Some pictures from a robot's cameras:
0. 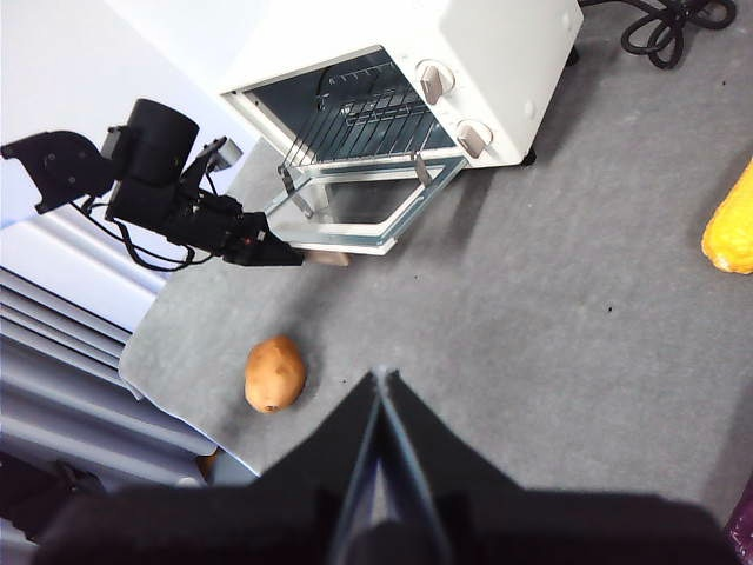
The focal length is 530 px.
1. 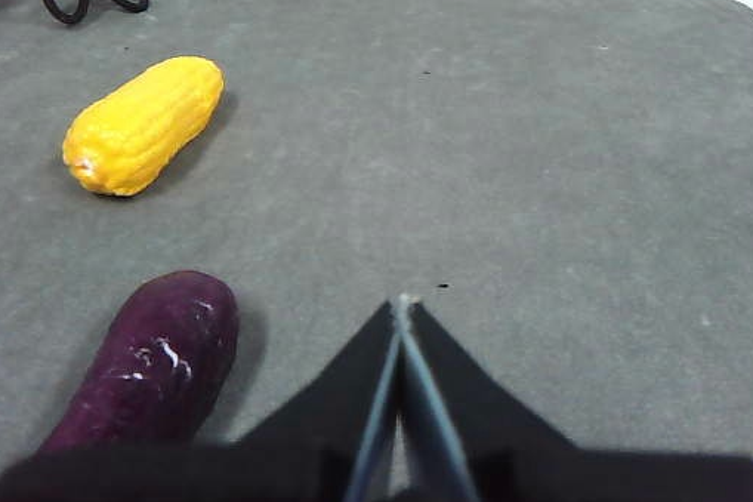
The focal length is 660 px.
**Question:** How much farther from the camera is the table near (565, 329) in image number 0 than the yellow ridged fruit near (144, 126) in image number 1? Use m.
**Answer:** 0.108 m

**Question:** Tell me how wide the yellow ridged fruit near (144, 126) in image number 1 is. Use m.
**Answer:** Around 0.044 m

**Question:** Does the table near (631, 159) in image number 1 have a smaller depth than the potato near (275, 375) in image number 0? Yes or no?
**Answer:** Yes

